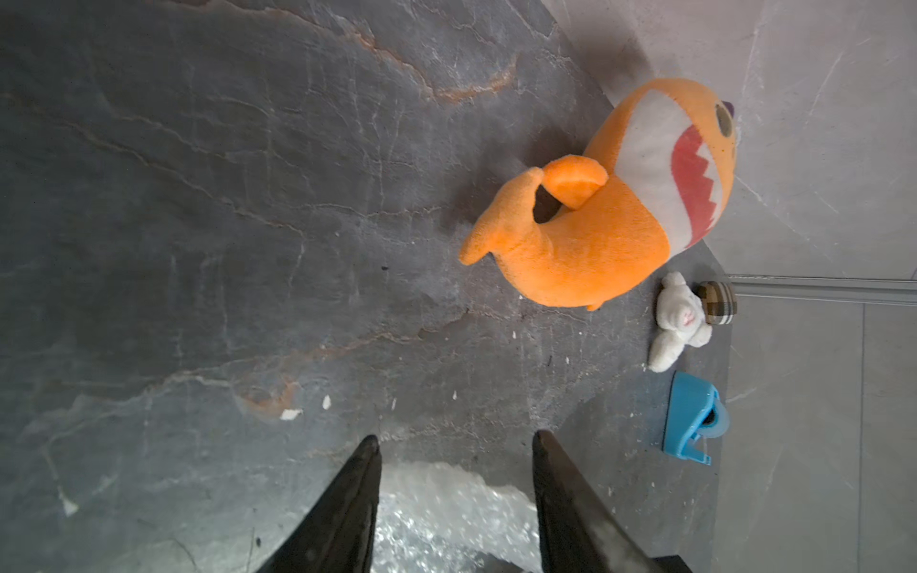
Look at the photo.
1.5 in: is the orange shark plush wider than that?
yes

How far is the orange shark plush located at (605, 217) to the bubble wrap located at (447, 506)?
It comes to 7.0 in.

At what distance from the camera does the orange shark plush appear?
About 7.3 in.

